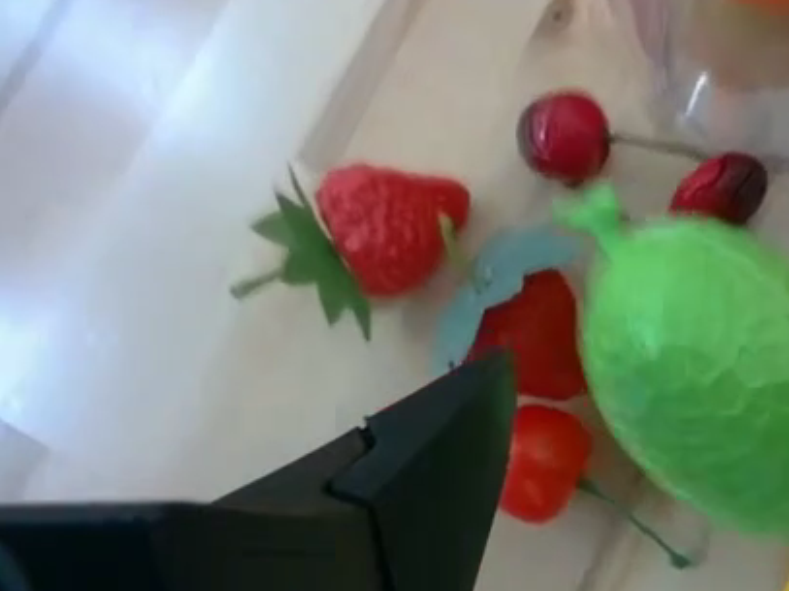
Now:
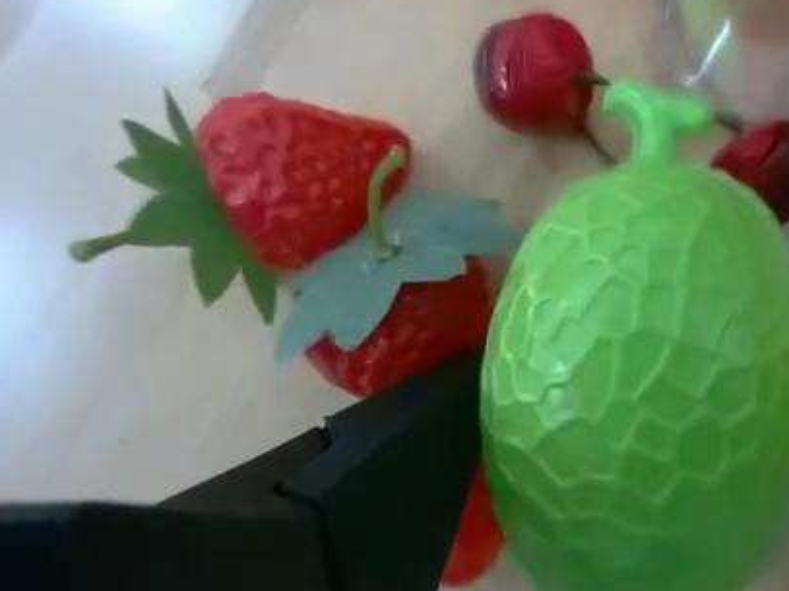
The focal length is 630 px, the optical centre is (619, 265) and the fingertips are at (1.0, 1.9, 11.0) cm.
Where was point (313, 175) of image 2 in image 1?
[405, 223]
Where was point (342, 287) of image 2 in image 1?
[451, 306]
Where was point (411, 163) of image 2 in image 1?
[471, 206]
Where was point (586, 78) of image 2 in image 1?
[605, 138]
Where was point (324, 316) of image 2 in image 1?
[444, 328]
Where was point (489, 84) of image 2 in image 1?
[531, 147]
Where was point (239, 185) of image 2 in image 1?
[353, 234]
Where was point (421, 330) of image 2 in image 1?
[518, 337]
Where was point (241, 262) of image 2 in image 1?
[353, 293]
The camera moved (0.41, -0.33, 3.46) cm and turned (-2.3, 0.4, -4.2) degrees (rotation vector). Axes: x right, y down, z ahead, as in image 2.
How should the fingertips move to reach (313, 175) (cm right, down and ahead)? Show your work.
Match in image 1: (405, 223)
Lens distortion: small
Without the rotation = (405, 223) rotated by (2.3, -0.4, 4.2) degrees = (404, 182)
Parallax in x = 404 - 313 = 91 px
Pixels from centre = 404 - 619 = -215 px
Depth = (focal length * move right - pixels from centre * move ahead) / parallax = (630 * 0.41 - (-215) * 3.46) / 91 = (258.3 - (-743.9)) / 91 = 1002.2 / 91 = 11.0 cm
Right of the camera = (x - centre x) * depth / focal length = (313 - 619) * 11.0 / 630 = -5.3 cm
Down from the camera = (y - centre y) * depth / focal length = (175 - 265) * 11.0 / 630 = -1.6 cm
From the fingertips = (right, down, depth) - fingertips = (-5.3, -1.6, 11.0) - (1.0, 1.9, 11.0) = (-6.3, -3.5, 0.0) cm
Would closing now pinch that exact spot? no
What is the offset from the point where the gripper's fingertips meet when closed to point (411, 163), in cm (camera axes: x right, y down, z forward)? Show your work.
Match in image 1: (471, 206)
Lens distortion: small
Without the rotation = (471, 206) rotated by (2.3, -0.4, 4.2) degrees = (471, 169)
Parallax in x = 471 - 411 = 60 px
Pixels from centre = 471 - 619 = -148 px
Depth = (focal length * move right - pixels from centre * move ahead) / parallax = (630 * 0.41 - (-148) * 3.46) / 60 = (258.3 - (-512.08)) / 60 = 770.38 / 60 = 12.8 cm
Right of the camera = (x - centre x) * depth / focal length = (411 - 619) * 12.8 / 630 = -4.2 cm
Down from the camera = (y - centre y) * depth / focal length = (163 - 265) * 12.8 / 630 = -2.1 cm
From the fingertips = (right, down, depth) - fingertips = (-4.2, -2.1, 12.8) - (1.0, 1.9, 11.0) = (-5.2, -4.0, 1.8) cm
Would closing now pinch that exact spot? no
